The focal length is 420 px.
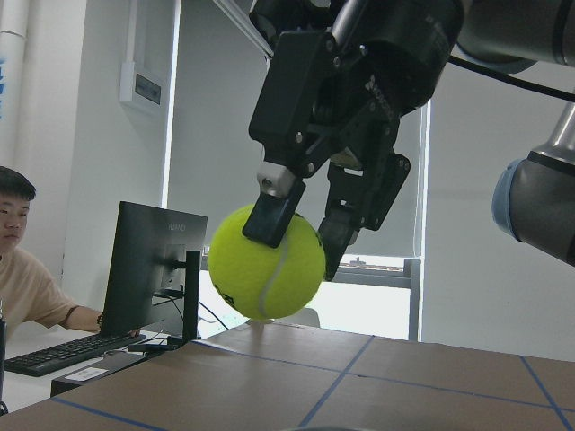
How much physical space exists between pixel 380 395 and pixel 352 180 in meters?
0.63

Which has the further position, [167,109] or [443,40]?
[167,109]

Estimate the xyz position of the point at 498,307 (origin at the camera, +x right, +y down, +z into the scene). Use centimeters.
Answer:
(110.8, 47.6, 219.2)

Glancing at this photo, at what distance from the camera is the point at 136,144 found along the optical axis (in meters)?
2.60

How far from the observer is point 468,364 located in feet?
3.34

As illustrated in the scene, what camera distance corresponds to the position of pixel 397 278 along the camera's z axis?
2645mm

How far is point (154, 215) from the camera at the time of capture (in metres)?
1.09

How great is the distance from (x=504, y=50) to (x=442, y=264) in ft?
7.02

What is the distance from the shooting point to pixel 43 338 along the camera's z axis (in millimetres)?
1381

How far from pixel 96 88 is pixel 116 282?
1716 millimetres

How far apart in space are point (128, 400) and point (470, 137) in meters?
2.18

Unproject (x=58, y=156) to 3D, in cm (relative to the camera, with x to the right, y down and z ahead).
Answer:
(-118.5, -31.4, 215.8)

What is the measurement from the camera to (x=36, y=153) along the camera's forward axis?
2192mm

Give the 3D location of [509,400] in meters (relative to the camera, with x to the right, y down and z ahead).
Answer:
(0.424, 0.349, 0.793)

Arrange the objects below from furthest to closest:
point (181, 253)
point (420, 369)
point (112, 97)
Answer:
point (112, 97) → point (181, 253) → point (420, 369)

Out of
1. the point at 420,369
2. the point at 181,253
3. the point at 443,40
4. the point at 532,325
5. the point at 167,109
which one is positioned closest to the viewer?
the point at 443,40

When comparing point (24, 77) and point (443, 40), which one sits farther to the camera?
point (24, 77)

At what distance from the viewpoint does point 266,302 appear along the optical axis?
227mm

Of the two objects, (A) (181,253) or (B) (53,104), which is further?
(B) (53,104)

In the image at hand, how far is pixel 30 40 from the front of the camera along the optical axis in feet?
7.37

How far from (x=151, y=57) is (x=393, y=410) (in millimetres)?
2651

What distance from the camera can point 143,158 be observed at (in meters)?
2.67

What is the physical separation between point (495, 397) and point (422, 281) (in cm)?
157.7
